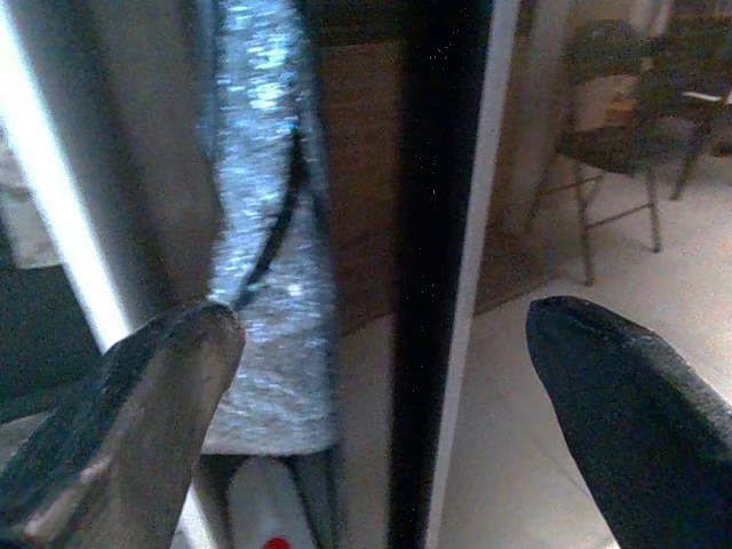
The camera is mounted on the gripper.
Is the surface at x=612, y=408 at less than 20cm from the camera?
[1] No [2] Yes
2
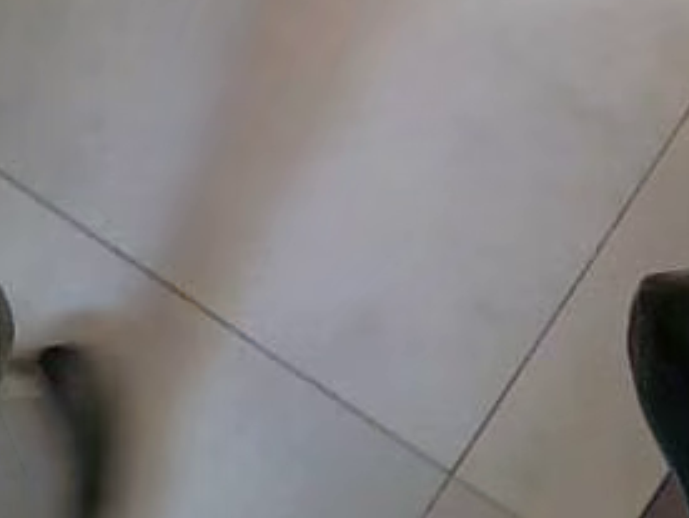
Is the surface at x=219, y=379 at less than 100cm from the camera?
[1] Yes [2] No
1
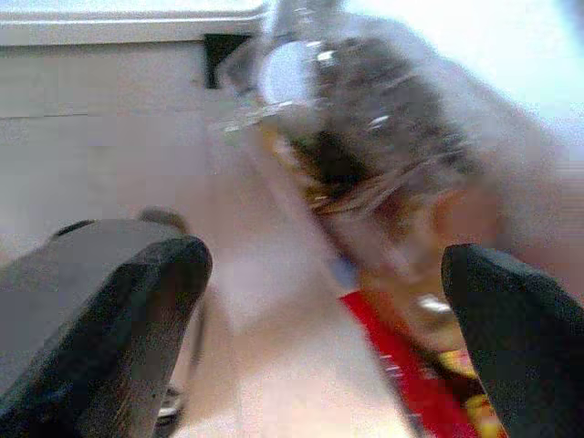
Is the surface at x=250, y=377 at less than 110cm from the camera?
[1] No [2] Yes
2
